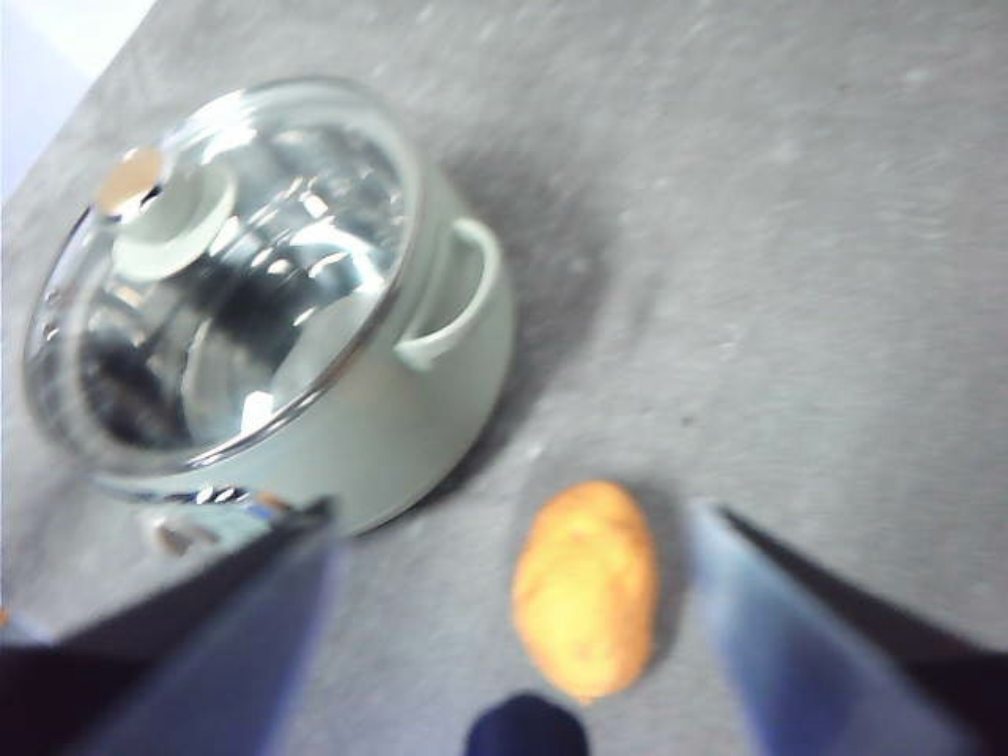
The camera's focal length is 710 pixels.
[request] Need the potato's length.
[reply] 9.6cm
[request] Can you tell how far the potato is from the camera?
[reply] 30.6cm
[request] Would you say the potato is wider than 2.6cm? (Y/N)
[reply] Y
[request] Give me the range from the camera to the bench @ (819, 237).
[reply] 40.2cm
